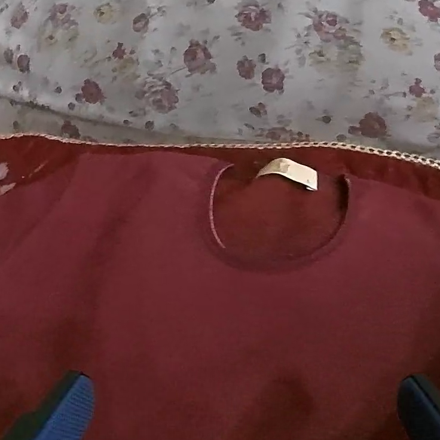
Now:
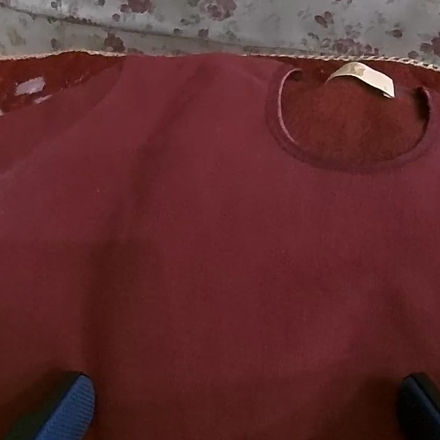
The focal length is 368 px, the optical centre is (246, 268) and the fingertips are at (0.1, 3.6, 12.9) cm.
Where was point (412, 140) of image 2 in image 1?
[328, 232]
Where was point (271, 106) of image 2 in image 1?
[204, 209]
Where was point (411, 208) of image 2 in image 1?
[322, 300]
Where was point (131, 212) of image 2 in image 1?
[86, 314]
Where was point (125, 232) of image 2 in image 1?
[81, 329]
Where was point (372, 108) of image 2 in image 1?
[294, 204]
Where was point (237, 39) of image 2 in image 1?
[179, 130]
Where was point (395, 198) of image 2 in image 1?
[310, 290]
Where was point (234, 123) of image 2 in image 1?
[171, 228]
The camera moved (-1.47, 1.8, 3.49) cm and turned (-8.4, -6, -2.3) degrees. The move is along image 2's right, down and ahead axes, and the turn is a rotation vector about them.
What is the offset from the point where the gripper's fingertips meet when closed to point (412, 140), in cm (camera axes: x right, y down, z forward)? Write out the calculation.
Same point in image 1: (328, 232)
Lens distortion: too large to triangulate
Depth by eye ~ 17.7 cm
Right of the camera ~ 9.0 cm
Down from the camera ~ -7.0 cm
Offset = (right, down, depth) - fingertips = (9.0, -7.0, 17.7) - (0.1, 3.6, 12.9) = (8.9, -10.6, 4.8) cm
Between the fingers? no
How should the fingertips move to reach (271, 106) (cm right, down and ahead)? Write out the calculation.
Same point in image 1: (204, 209)
Lens distortion: too large to triangulate
Depth by eye ~ 19.4 cm
Right of the camera ~ 1.4 cm
Down from the camera ~ -9.2 cm
Offset = (right, down, depth) - fingertips = (1.4, -9.2, 19.4) - (0.1, 3.6, 12.9) = (1.3, -12.8, 6.5) cm
Between the fingers? no
